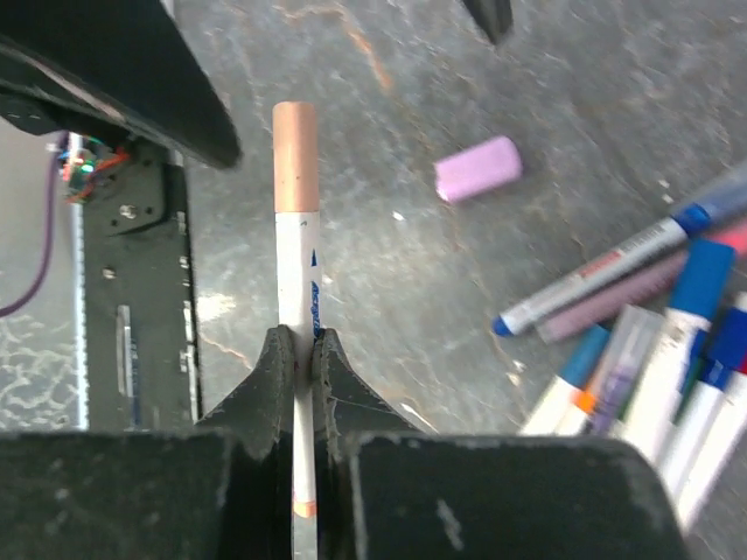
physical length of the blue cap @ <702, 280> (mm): 30
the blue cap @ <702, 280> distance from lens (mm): 203
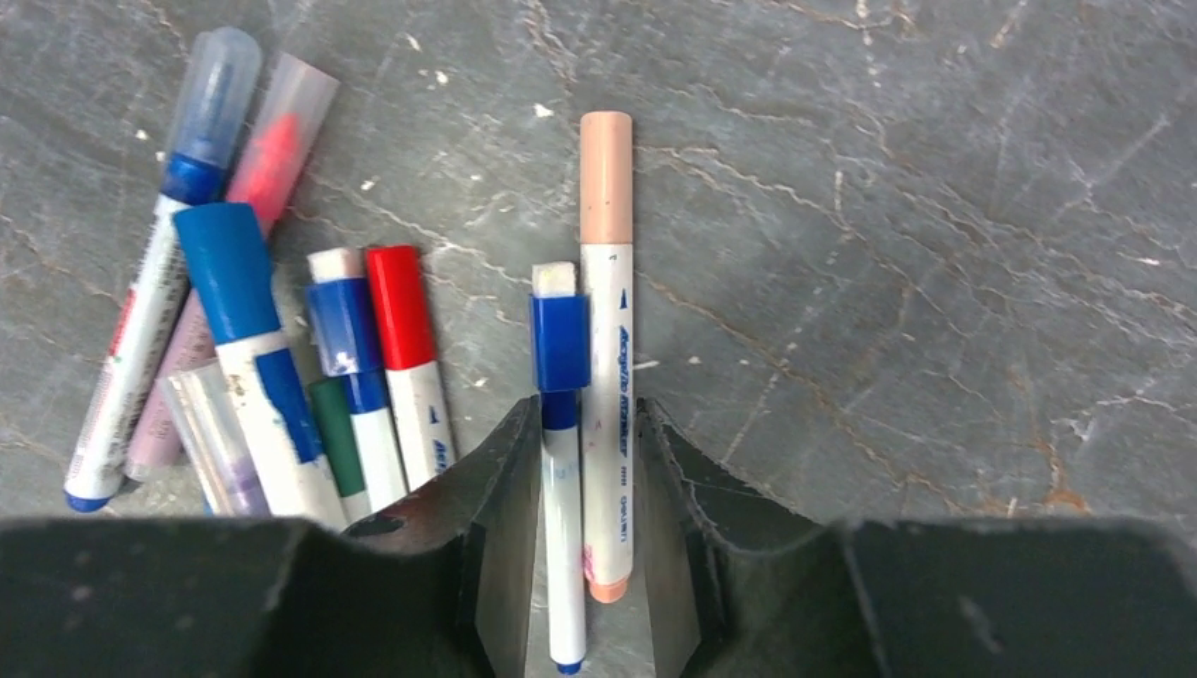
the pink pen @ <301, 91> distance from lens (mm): 143
